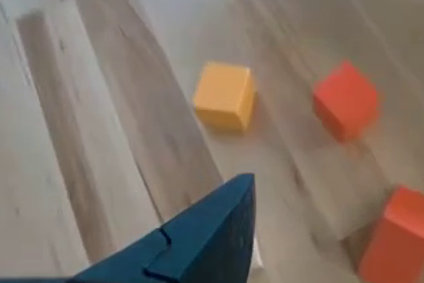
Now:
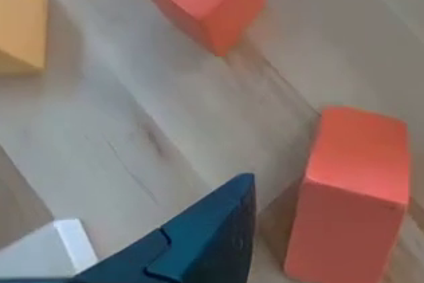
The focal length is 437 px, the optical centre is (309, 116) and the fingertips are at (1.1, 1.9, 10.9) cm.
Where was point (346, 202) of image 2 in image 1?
[402, 233]
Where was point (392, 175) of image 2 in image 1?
out of view
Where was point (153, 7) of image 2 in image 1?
[311, 112]
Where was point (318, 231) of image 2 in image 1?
[384, 249]
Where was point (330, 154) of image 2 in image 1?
[398, 206]
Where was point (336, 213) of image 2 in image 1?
[395, 239]
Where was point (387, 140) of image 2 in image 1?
out of view
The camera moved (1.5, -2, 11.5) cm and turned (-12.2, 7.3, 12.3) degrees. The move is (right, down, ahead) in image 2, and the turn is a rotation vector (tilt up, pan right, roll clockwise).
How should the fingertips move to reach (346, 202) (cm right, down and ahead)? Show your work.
In image 1: (402, 233)
Lens distortion: small
Without the rotation = (402, 233) rotated by (12.2, -7.3, -12.3) degrees = (355, 121)
Parallax in y = 121 − 202 = -81 px
Pixels from centre = 121 − 116 = 5 px
Depth = (focal length × move down − pixels from centre × move ahead) ÷ parallax = (437 × (-2) − 5 × 11.5) ÷ (-81) = (-874 − 57.5) ÷ (-81) = -931.5 ÷ (-81) = 11.5 cm
Right of the camera = (x − centre x) × depth ÷ focal length = (346 − 309) × 11.5 ÷ 437 = 1.0 cm
Down from the camera = (y − centre y) × depth ÷ focal length = (202 − 116) × 11.5 ÷ 437 = 2.3 cm
From the fingertips = (right, down, depth) − fingertips = (1.0, 2.3, 11.5) − (1.1, 1.9, 10.9) = (-0.1, 0.4, 0.6) cm
Between the fingers? yes
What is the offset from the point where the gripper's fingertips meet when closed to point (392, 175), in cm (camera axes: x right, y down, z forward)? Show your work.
In image 1: out of view, so can't triangulate
Depth ≈ 12.6 cm
Right of the camera = (x − centre x) × depth ÷ focal length = (392 − 309) × 12.6 ÷ 437 = 2.4 cm
Down from the camera = (y − centre y) × depth ÷ focal length = (175 − 116) × 12.6 ÷ 437 = 1.7 cm
From the fingertips = (right, down, depth) − fingertips = (2.4, 1.7, 12.6) − (1.1, 1.9, 10.9) = (1.3, -0.2, 1.7) cm
Between the fingers? no
